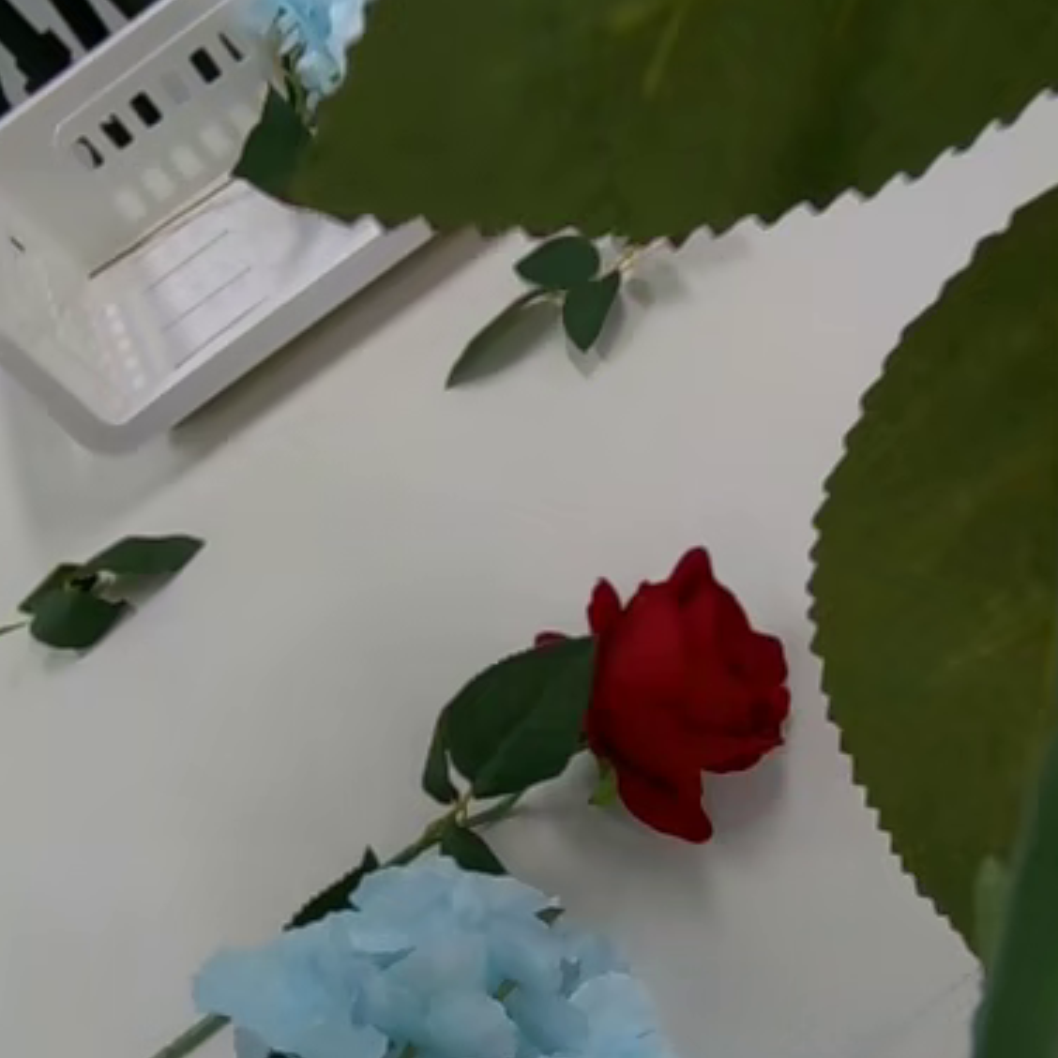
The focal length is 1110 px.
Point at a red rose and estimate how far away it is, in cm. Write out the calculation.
Location: (682, 679)
Opposite edges: (689, 552), (689, 839)
Size in the image = 839 - 552 = 287 px
Physical size ≈ 10.0 cm
Distance = focal length × physical size / size in the image = 1110 × 10.0 / 287 = 38.7 cm
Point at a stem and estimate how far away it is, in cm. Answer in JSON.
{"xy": [429, 837], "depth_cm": 43.1}
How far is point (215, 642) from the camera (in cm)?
54.9
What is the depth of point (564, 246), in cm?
59.3
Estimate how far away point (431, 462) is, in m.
0.56
